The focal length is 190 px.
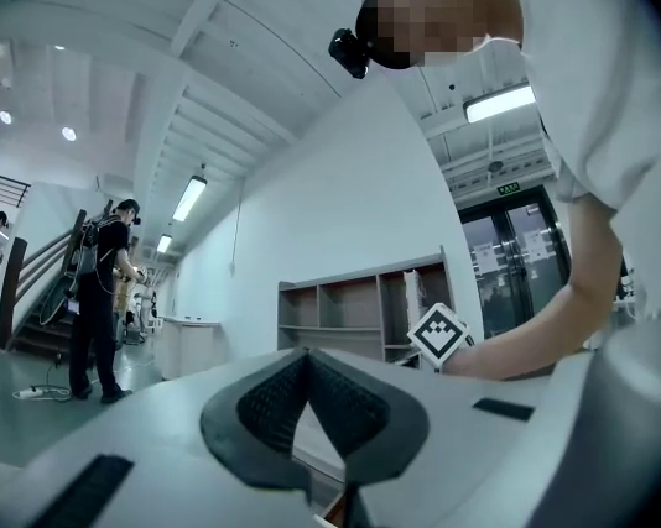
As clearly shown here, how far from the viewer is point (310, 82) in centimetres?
115.6

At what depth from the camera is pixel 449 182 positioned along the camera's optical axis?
258.6 cm

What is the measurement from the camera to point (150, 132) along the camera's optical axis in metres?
1.04

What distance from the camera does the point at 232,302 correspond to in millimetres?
1741

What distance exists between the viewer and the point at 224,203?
248.5 centimetres

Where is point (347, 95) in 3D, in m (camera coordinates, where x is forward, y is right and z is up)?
(1.248, 0.186, 1.414)

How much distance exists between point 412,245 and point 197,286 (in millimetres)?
3223

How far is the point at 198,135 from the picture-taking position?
1434 mm

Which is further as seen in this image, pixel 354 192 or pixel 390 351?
pixel 354 192

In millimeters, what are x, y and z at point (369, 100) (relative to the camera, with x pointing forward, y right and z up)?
(1095, 324, 1186)

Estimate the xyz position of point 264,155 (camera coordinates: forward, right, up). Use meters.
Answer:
(1.879, -0.747, 1.277)

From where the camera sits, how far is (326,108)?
138.7 centimetres

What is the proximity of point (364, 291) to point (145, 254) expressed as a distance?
609.2 centimetres

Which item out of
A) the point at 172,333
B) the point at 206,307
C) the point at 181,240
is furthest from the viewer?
the point at 181,240

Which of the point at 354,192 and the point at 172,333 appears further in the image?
the point at 172,333

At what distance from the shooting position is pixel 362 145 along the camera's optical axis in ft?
3.52

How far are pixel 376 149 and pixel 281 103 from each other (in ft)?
3.52

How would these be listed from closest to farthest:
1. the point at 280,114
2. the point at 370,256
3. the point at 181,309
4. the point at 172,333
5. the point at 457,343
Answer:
1. the point at 457,343
2. the point at 370,256
3. the point at 280,114
4. the point at 172,333
5. the point at 181,309

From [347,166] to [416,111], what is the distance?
1233 mm

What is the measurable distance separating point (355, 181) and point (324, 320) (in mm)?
811

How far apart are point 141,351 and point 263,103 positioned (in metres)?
4.43

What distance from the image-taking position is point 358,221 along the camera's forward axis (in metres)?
1.01

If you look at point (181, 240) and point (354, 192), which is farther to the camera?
point (181, 240)
